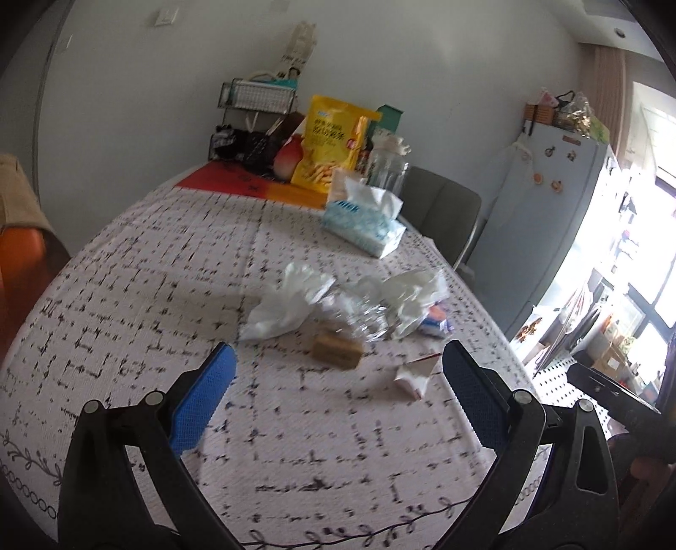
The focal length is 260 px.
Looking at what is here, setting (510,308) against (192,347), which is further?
(510,308)

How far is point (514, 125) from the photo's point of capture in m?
0.981

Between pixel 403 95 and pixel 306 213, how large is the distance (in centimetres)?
77.5

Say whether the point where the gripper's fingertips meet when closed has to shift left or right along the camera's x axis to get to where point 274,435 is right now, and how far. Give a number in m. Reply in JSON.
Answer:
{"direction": "left", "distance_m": 0.047}

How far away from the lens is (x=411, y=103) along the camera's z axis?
910 mm

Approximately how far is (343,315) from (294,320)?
47mm

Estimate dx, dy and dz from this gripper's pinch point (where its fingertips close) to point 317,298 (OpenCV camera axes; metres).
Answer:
(-0.019, -0.009, 0.115)

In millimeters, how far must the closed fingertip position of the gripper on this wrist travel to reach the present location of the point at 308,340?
136

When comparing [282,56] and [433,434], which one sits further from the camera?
[282,56]

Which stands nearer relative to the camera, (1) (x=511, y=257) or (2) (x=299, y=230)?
(2) (x=299, y=230)

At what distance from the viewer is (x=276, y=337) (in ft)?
0.815

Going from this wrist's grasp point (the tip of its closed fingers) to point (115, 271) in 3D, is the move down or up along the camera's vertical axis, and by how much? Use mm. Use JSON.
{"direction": "up", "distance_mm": 35}

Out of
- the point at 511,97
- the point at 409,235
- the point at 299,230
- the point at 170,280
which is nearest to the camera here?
the point at 170,280

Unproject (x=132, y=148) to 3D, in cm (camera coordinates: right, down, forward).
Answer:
(-88.0, -52.8, 76.3)

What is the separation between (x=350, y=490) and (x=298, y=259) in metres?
0.314

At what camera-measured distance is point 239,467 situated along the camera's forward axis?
0.432 feet

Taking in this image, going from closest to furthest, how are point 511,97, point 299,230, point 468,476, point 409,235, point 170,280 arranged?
1. point 468,476
2. point 170,280
3. point 299,230
4. point 409,235
5. point 511,97

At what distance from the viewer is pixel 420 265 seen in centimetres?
51.1

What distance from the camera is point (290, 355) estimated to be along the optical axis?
0.236m

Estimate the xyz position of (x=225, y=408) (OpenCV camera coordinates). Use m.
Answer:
(-0.086, 0.106, 0.168)

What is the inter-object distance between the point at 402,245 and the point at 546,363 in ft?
6.302

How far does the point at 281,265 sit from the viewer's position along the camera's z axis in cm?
36.0

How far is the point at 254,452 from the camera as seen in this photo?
14.6 centimetres

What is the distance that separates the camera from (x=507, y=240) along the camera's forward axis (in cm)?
113.1

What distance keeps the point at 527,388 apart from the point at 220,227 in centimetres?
54.3

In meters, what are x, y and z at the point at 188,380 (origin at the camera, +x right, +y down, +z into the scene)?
(-0.052, 0.038, 0.074)

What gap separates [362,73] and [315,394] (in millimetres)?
1088
